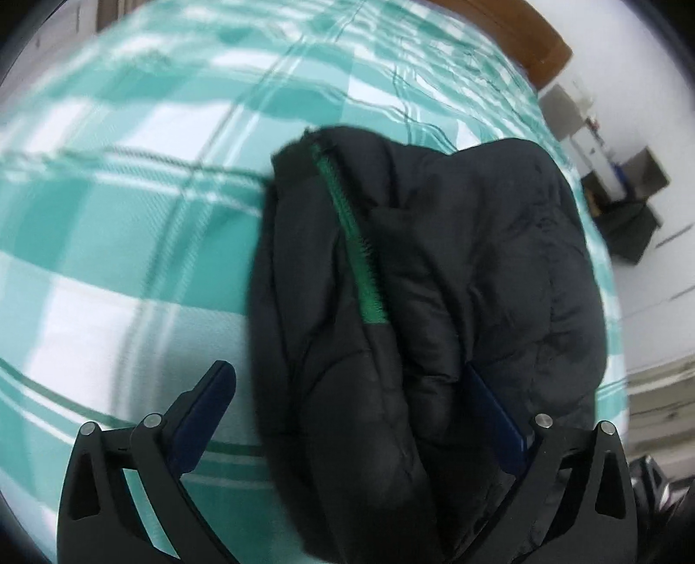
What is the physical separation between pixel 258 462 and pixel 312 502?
3.4 centimetres

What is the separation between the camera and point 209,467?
3.87 inches

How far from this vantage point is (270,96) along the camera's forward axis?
195 millimetres

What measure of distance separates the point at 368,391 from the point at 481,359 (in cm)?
5.8

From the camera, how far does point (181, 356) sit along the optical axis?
0.381 ft

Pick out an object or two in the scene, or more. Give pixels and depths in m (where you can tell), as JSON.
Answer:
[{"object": "black puffer jacket", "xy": [456, 278]}, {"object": "green-and-white checked bed", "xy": [130, 217], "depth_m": 0.116}]

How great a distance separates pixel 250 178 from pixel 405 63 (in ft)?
1.58

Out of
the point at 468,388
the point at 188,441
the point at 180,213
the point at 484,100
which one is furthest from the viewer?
the point at 484,100

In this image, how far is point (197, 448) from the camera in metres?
0.07

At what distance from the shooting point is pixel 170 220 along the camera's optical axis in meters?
0.13

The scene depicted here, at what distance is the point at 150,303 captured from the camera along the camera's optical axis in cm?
11.4

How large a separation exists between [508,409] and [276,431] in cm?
10.1

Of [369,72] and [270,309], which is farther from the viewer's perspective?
[369,72]

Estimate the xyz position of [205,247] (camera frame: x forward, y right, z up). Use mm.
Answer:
(136, -80, 23)

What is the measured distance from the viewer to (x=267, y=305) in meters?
0.13

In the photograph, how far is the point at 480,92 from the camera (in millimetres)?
600

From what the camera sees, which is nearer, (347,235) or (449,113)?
(347,235)

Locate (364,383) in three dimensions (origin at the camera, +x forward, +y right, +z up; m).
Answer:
(0.096, 0.007, -0.036)
